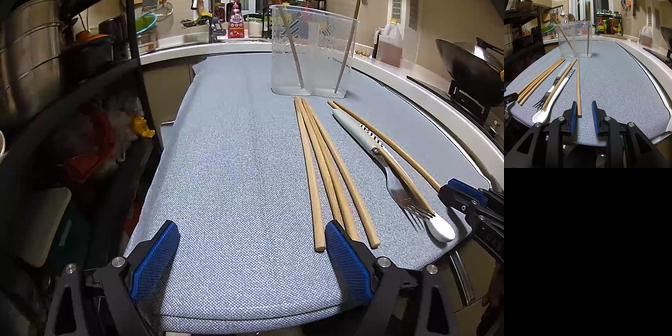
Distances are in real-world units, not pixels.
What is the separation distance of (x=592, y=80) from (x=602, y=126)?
0.129 metres

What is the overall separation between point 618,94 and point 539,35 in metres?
0.970

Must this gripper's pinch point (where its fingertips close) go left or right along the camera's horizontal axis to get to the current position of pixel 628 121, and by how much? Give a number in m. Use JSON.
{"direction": "right", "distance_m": 0.069}

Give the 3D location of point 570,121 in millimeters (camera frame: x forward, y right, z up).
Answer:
(74, -18, -39)

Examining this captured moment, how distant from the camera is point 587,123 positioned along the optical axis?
10.6 centimetres

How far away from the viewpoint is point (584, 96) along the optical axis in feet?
0.487

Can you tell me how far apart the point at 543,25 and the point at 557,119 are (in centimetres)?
167.7

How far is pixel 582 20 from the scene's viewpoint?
1.003m

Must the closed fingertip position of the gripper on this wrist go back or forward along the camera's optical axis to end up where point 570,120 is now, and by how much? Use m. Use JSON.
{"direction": "back", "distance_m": 0.053}

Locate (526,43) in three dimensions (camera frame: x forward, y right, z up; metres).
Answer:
(0.543, -0.624, 0.413)

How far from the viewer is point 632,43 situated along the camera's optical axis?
49.4 centimetres

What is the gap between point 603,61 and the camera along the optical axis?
0.916 ft

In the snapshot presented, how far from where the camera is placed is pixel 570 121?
0.244 feet

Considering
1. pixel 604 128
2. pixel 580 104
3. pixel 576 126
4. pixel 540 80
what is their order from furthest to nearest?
pixel 540 80, pixel 580 104, pixel 576 126, pixel 604 128

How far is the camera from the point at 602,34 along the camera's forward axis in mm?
981

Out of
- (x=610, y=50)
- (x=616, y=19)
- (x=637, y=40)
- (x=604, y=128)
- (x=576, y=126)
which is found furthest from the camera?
(x=616, y=19)

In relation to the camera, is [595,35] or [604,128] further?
[595,35]

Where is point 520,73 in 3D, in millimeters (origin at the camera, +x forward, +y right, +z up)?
(227, -264, 41)

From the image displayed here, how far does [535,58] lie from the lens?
817 millimetres

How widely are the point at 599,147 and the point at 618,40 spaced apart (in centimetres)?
68.0

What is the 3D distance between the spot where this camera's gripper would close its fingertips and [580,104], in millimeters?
9

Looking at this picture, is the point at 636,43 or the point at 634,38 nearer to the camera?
the point at 636,43

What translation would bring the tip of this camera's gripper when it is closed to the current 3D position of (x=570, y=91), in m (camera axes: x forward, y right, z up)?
(0.031, -0.031, 0.023)

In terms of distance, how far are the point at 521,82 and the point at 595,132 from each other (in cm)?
24.0

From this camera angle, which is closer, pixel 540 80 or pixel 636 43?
pixel 540 80

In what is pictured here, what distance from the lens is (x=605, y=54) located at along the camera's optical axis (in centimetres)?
34.9

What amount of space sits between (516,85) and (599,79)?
248mm
